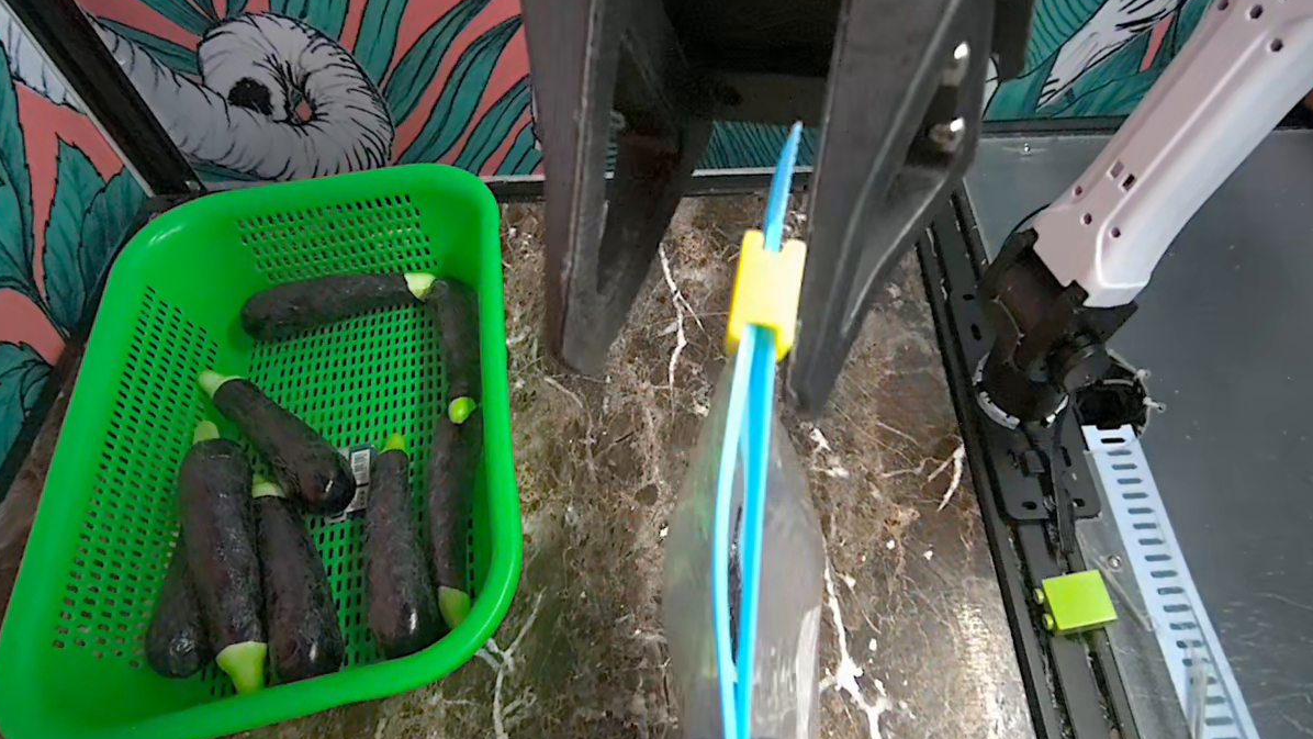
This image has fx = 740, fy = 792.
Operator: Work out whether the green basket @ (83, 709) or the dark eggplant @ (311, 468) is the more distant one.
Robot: The dark eggplant lies farther out.
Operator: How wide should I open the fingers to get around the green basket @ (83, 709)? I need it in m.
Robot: Looks like 0.271 metres.
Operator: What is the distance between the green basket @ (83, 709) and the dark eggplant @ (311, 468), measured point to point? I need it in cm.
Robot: Approximately 16.1 centimetres.
